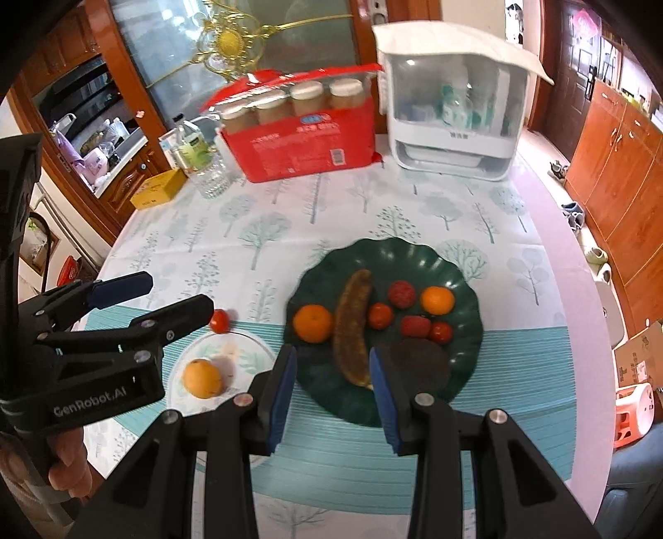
Question: What's the as-the-crow-flies distance from the browned banana at 352,327 to the white patterned plate at 257,348 in cm?
Answer: Around 13.6 centimetres.

Question: What's the camera depth reading for the white patterned plate at 257,348 in cm?
Answer: Around 32.0 centimetres.

Question: How do the cherry tomato at 219,321 and the browned banana at 352,327 compare, which is closer to the camera?
Answer: The browned banana.

Question: Tell me the distance from the camera to the dark green plate at 414,257. [cm]
Answer: Around 32.7 centimetres.

Question: I'm trying to figure out if the spot at pixel 327,369 or the spot at pixel 491,212 is closer to the camera. Which?
Answer: The spot at pixel 327,369.

Question: Tell me how far into the scene the spot at pixel 212,337 sits, measured from the camera. [cm]
Answer: Around 33.8 centimetres.

